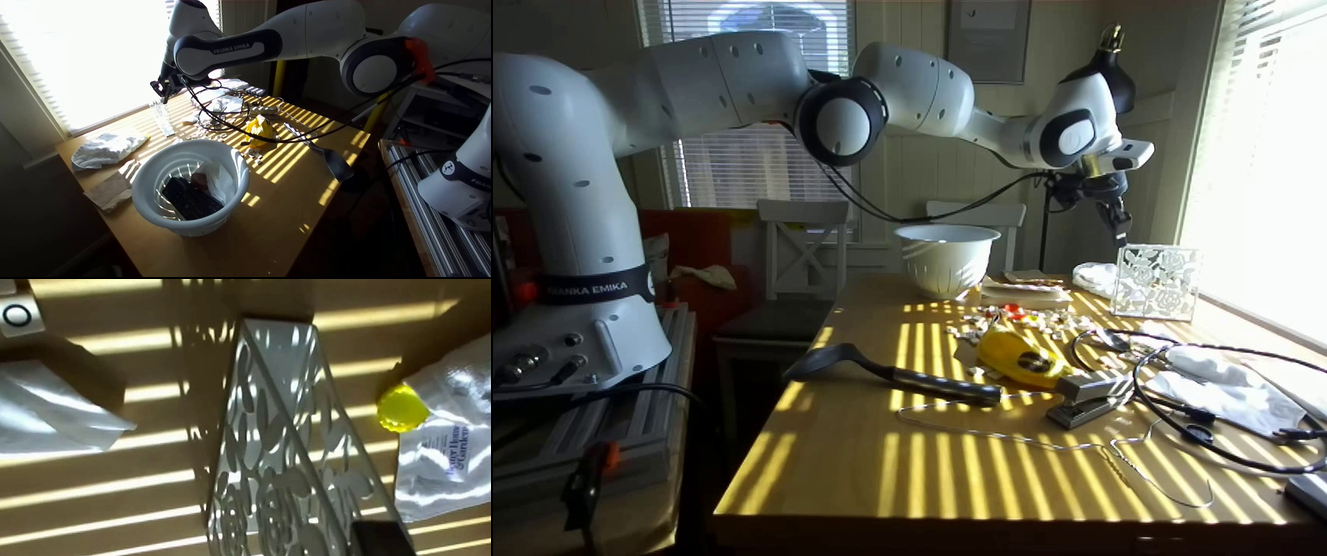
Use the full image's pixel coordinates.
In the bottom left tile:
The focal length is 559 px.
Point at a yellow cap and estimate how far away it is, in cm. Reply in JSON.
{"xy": [401, 407], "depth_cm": 33.6}
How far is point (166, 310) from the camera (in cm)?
26.9
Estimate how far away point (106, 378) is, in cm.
28.6
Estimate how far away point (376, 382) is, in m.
0.329
